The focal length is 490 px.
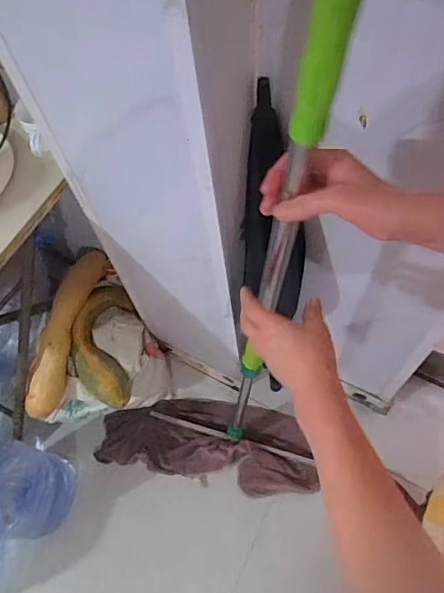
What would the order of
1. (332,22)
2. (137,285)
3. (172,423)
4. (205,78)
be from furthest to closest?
(172,423)
(137,285)
(205,78)
(332,22)

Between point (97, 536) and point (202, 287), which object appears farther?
point (97, 536)

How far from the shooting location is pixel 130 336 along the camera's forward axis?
1.334m

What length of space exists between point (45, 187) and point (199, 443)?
0.796 m

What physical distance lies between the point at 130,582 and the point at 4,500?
1.246 ft

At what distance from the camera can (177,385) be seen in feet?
5.041

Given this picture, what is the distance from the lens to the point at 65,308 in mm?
1315

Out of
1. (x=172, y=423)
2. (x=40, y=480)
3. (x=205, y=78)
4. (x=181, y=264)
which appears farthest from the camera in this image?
(x=172, y=423)

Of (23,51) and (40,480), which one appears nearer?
(23,51)

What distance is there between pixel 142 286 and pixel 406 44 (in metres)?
0.761

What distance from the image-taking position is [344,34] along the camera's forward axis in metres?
0.327

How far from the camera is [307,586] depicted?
4.168ft

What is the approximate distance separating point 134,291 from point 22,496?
58.9 cm

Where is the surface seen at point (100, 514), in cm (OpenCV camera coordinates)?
(-32.4, 57.5, 133.5)

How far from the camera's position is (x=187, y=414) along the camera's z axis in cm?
143.9

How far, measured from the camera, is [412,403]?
57.06 inches

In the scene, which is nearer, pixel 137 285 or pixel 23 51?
pixel 23 51

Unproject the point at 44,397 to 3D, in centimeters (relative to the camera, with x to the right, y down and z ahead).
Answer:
(-46.6, 26.1, 128.4)

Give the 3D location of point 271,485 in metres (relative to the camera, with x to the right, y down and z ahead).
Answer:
(0.125, 0.484, 1.305)

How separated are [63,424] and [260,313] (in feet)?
3.494

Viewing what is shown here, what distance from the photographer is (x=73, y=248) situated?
5.176ft

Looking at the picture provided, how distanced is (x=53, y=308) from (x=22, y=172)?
18.50 inches

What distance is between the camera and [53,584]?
1265 mm
